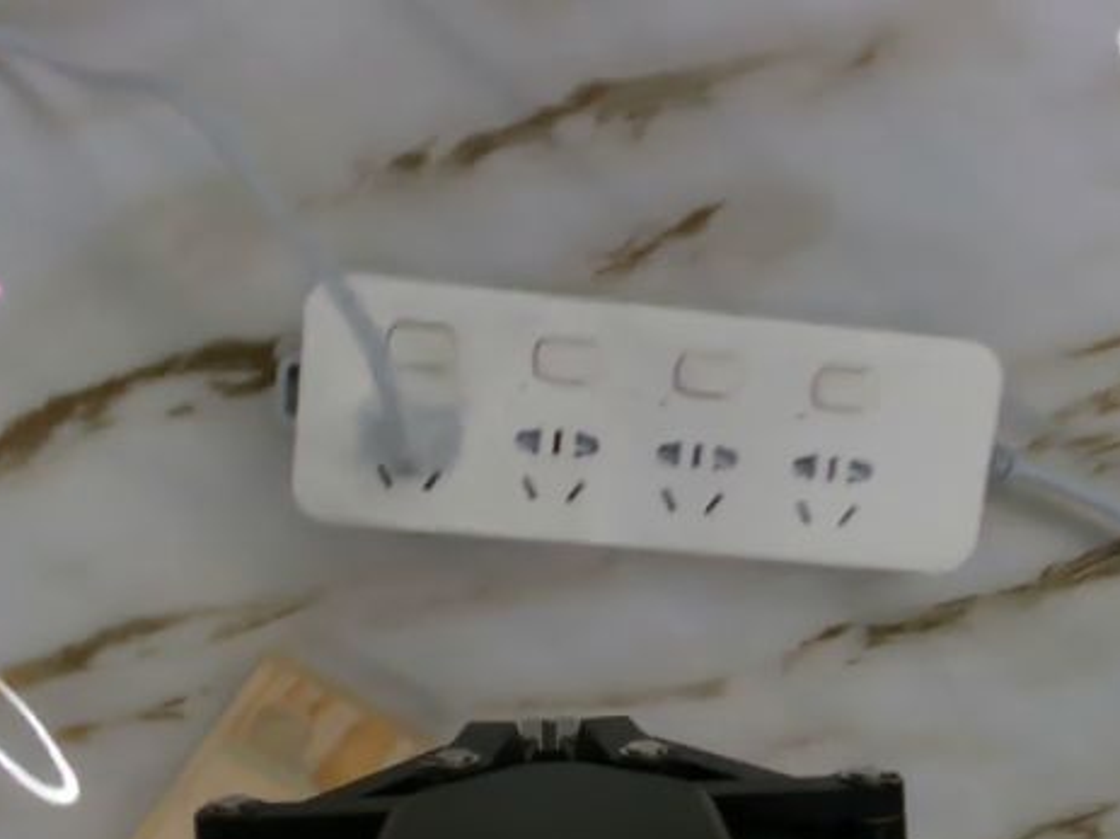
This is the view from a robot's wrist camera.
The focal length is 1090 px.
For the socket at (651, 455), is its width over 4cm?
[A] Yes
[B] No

A

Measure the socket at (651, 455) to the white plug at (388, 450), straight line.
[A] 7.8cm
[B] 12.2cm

A

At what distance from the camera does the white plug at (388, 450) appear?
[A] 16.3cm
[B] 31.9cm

B

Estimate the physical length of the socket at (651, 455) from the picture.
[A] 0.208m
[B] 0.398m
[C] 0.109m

A

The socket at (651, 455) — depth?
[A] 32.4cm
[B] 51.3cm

A

